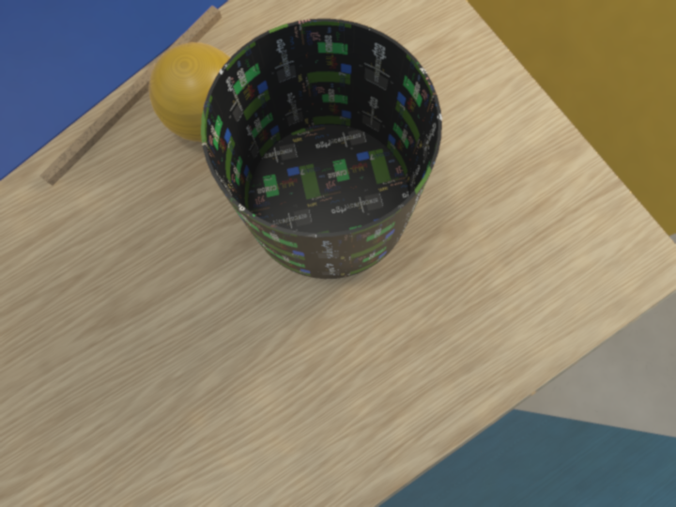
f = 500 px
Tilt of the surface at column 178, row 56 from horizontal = 16 deg
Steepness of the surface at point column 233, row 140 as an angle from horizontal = 89 deg
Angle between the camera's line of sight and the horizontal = 76 deg
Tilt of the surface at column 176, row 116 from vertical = 28 deg
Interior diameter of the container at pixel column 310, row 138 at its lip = 4.7 inches
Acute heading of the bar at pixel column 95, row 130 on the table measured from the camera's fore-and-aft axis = 42 deg
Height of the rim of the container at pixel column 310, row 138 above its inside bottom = 4.4 inches
